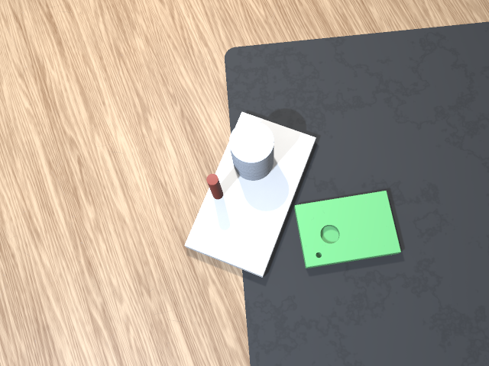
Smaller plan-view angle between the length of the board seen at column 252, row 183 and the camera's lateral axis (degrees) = 68
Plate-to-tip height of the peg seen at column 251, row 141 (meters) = 0.062
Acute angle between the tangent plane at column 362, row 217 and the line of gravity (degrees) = 90
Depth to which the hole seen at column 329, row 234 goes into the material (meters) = 0.007
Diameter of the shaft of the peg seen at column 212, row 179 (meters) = 0.012
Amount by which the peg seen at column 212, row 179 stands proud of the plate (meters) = 0.057
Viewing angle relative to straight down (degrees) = 16
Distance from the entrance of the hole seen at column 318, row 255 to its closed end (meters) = 0.011
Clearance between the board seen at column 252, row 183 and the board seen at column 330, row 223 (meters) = 0.005
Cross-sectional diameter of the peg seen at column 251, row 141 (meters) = 0.044
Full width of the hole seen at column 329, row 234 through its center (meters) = 0.020
